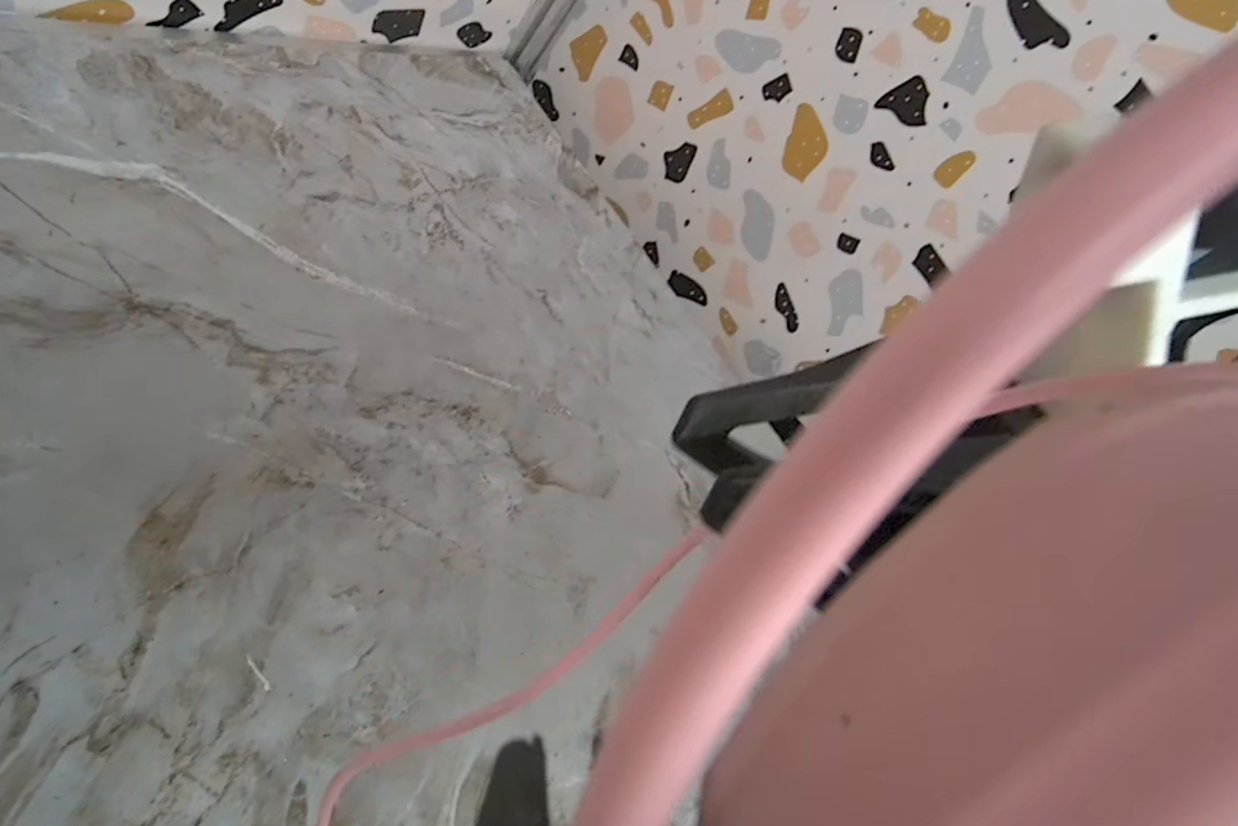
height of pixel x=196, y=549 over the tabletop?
around 0 inches

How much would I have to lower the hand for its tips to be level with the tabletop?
around 12 inches

